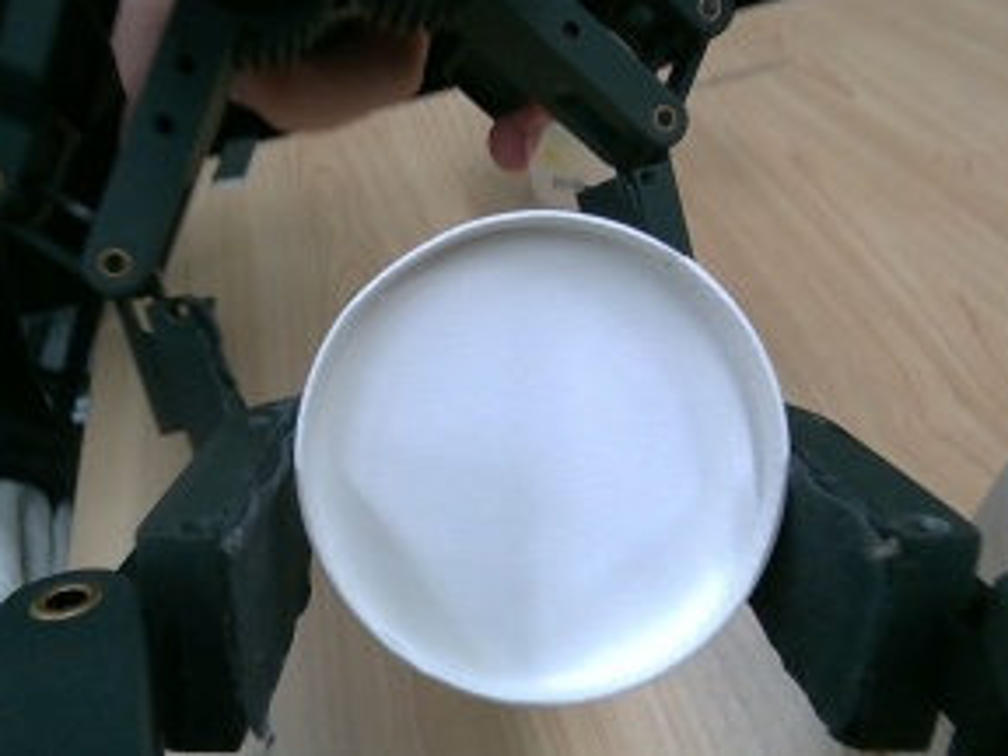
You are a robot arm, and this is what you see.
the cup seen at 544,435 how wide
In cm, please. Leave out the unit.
5.2
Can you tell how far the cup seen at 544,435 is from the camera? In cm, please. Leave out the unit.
8.5
